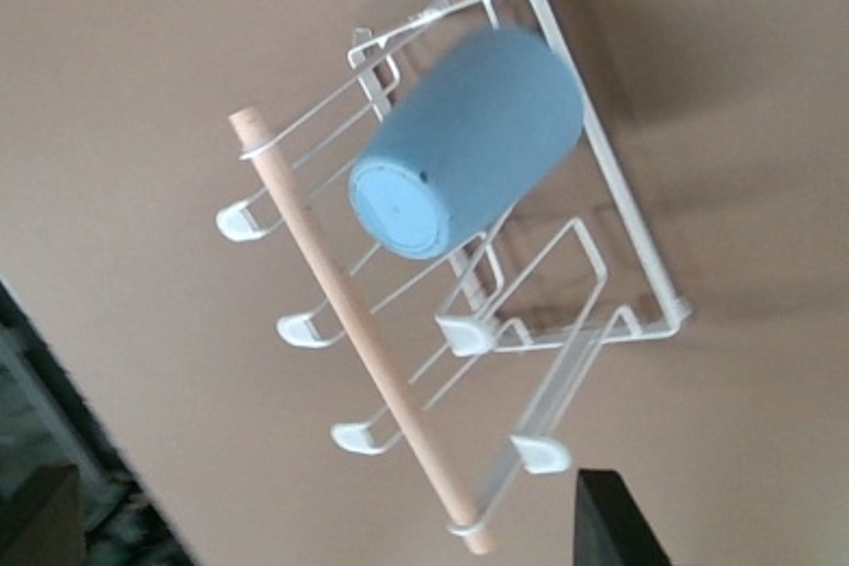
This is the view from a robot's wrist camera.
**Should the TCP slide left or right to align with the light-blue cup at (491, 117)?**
The answer is right.

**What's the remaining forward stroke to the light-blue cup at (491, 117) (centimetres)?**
Approximately 20.6 cm.

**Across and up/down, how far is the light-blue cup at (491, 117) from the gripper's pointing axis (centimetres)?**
Move 5.8 cm right and 8.1 cm up.

